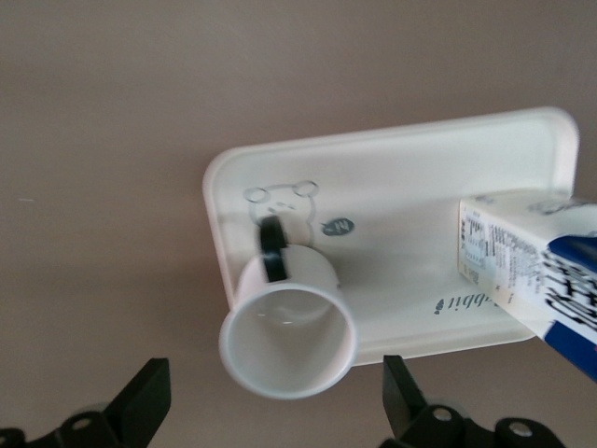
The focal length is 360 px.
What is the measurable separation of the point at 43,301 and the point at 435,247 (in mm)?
358

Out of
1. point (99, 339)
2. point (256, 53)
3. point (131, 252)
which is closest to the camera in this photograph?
point (256, 53)

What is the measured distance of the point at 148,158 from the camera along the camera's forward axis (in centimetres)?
29.0

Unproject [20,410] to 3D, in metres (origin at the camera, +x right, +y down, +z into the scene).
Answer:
(-0.280, 0.181, 0.358)

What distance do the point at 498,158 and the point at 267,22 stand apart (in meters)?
0.217

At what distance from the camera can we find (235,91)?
0.278 metres

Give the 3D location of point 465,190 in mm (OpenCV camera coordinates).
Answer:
(142, -32, 312)

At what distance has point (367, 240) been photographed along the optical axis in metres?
0.322

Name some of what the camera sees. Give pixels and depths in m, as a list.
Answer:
- tray (393, 177): 0.305 m
- milk (532, 270): 0.242 m
- cup (288, 341): 0.320 m

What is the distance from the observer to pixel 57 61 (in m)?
0.264

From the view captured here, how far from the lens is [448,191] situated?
1.021 feet

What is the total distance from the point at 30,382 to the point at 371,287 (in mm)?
343

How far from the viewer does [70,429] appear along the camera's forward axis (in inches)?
3.95

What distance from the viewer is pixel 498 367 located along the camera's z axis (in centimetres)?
37.9

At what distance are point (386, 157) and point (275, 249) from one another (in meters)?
0.124

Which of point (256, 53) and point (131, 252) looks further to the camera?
point (131, 252)

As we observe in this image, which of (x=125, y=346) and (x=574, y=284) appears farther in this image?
(x=125, y=346)

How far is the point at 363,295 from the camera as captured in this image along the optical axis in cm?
34.0
